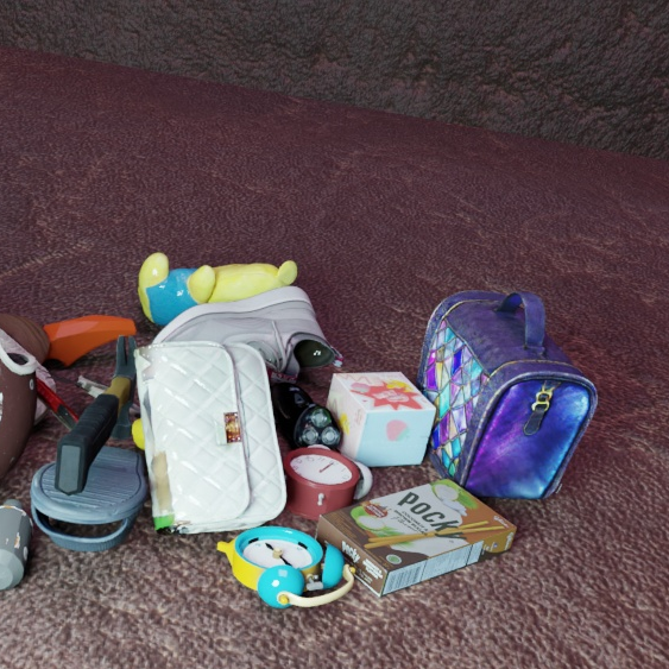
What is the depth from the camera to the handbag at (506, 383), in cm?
123.8
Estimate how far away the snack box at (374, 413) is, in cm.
127.7
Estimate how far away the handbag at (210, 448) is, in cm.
109.1
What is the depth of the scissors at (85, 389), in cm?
123.2
